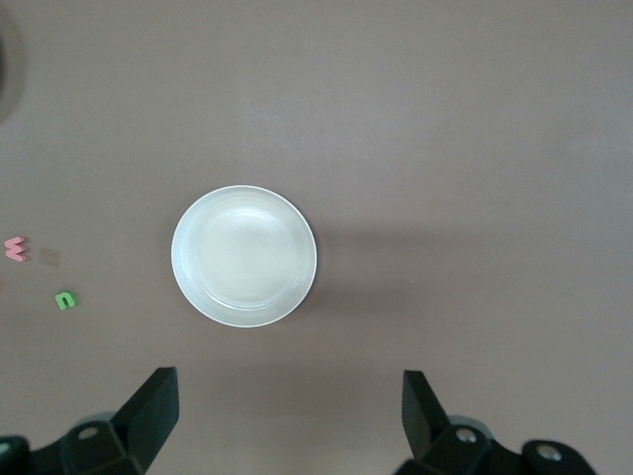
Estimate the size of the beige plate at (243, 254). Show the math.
Real size ≈ 20.0 cm
Opposite edges: (171, 256), (316, 256)
Size in the image = 316 - 171 = 145 px
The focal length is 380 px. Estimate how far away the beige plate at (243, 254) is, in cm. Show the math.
Distance from the camera = focal length × real size / size in the image = 380 × 20.0 / 145 = 52.4 cm
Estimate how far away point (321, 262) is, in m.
0.547
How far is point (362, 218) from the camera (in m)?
0.537
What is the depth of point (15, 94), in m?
0.517
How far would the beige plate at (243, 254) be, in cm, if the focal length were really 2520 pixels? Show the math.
Distance from the camera = focal length × real size / size in the image = 2520 × 20.0 / 145 = 347.6 cm
